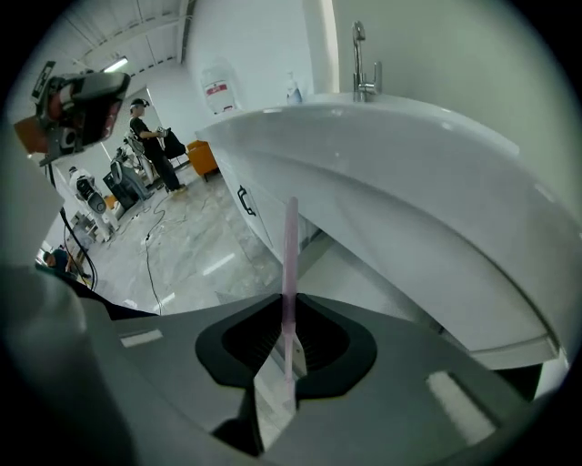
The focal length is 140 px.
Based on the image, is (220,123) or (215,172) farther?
(215,172)

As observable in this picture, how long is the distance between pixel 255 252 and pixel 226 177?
52.2 centimetres

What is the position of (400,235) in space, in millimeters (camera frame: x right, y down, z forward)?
(85, 5, 92)

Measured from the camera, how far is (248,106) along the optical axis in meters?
0.858

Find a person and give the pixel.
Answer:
(150,145)

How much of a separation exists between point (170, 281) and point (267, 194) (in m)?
1.158

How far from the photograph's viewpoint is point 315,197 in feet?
0.502

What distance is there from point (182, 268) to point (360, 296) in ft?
3.987

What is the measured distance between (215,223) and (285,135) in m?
1.313

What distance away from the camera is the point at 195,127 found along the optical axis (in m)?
2.528

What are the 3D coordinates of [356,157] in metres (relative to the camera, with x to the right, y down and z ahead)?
(0.041, -0.045, 0.077)

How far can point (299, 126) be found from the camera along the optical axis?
0.094m

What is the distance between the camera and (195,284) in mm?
799

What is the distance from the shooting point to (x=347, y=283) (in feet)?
0.827

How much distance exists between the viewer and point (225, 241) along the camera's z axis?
3.382 ft

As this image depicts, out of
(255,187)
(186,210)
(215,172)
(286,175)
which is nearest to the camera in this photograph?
(286,175)

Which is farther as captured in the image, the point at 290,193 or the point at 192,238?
the point at 192,238

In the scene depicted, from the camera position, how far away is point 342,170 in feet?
0.305
